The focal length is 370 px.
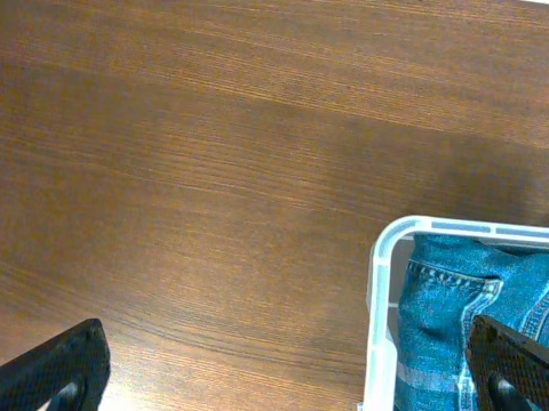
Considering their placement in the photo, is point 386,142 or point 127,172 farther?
point 127,172

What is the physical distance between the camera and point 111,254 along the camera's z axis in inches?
15.92

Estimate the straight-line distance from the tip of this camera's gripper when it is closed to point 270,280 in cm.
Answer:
29.5

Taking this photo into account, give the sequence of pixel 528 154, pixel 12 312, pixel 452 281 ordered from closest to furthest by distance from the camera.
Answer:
pixel 452 281
pixel 528 154
pixel 12 312

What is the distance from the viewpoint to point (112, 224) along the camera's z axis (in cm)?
40.6

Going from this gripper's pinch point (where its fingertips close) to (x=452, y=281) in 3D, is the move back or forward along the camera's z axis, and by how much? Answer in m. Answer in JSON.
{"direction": "forward", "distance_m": 0.171}

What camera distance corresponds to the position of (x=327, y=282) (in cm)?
38.1

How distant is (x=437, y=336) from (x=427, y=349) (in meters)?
0.01

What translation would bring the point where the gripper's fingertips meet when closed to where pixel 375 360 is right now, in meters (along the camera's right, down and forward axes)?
(0.067, 0.073, 0.158)

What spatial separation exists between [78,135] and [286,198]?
0.24m

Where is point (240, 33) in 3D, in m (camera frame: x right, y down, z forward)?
(-0.036, -0.186, 0.402)

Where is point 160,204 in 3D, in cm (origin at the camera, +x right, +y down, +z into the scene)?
(-12.1, -0.1, 40.1)

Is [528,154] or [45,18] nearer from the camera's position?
[528,154]

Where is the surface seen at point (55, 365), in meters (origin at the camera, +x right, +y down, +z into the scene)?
(-0.045, 0.033, 0.077)

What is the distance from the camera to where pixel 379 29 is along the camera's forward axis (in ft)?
1.27

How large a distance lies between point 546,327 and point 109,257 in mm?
403

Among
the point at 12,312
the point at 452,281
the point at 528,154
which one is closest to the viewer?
the point at 452,281

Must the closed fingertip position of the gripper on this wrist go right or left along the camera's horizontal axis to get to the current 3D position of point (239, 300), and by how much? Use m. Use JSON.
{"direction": "left", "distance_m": 0.039}

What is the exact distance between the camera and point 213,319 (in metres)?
0.39

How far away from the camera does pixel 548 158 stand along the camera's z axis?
364 mm

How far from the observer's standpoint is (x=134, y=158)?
407 millimetres

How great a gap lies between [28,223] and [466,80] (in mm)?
493

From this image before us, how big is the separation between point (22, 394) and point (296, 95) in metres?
0.36

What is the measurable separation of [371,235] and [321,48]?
0.20 m

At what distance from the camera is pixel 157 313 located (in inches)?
15.61

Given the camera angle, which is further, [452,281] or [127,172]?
[127,172]

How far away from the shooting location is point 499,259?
0.26 m
